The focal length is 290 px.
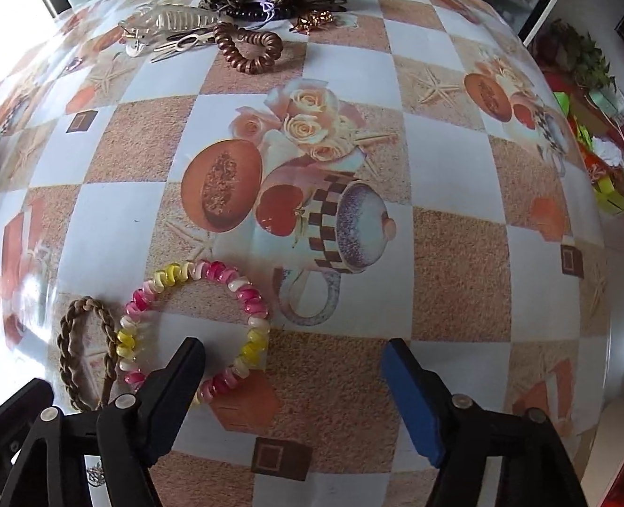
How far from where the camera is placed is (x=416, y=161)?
0.148 meters

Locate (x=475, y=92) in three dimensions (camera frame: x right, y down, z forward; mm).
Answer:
(125, -123, 169)

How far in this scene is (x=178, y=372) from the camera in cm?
8.2

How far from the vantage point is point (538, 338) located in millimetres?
123

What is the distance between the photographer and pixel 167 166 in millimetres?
138

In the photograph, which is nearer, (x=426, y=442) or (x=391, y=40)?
(x=426, y=442)

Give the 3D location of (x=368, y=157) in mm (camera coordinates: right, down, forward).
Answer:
(30, -51, 146)

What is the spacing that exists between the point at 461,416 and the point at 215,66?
22.8cm

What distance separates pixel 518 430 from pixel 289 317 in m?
0.099

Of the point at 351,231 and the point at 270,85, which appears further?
the point at 270,85

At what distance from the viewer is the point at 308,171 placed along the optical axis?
5.57 inches

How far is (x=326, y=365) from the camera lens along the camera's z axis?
0.386ft

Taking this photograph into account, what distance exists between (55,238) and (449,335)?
0.223 meters

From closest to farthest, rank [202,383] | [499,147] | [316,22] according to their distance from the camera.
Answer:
[202,383] < [499,147] < [316,22]

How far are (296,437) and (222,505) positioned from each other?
0.055 meters

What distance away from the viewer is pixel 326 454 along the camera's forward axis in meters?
0.107

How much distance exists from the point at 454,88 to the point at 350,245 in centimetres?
15.1

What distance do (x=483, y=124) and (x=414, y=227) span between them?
0.105 meters

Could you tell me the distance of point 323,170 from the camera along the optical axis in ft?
0.466

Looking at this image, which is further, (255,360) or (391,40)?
(391,40)

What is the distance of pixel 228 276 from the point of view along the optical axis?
0.118 metres

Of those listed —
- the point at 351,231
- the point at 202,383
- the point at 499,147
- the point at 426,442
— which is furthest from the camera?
the point at 499,147

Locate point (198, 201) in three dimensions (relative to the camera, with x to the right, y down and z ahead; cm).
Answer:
(-5.5, -2.6, 13.4)
